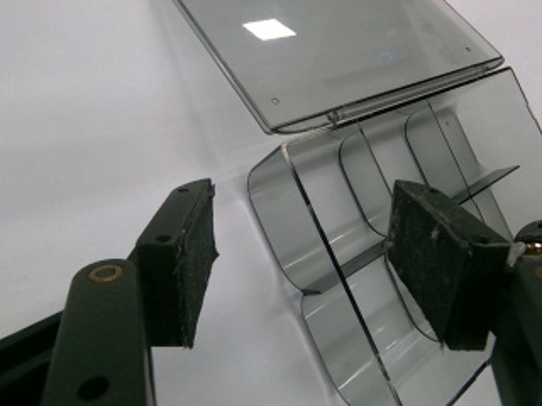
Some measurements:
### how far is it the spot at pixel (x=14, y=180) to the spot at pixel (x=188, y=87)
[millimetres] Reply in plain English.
The segment joining the spot at pixel (x=14, y=180) and the spot at pixel (x=188, y=87) has a length of 85mm.

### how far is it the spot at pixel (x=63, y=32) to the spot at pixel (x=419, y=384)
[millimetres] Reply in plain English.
The segment joining the spot at pixel (x=63, y=32) and the spot at pixel (x=419, y=384) has a length of 247mm.

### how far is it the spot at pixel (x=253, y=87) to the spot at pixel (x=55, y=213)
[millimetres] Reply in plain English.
The segment joining the spot at pixel (x=253, y=87) and the spot at pixel (x=55, y=213) has a length of 94mm.

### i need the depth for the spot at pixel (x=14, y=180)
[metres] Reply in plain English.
The depth of the spot at pixel (x=14, y=180) is 0.137m.

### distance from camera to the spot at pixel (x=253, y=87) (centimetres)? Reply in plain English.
The range from the camera to the spot at pixel (x=253, y=87) is 15.4cm.

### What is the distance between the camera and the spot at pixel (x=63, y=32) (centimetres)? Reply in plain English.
In camera coordinates, the spot at pixel (x=63, y=32) has a depth of 15.8cm.

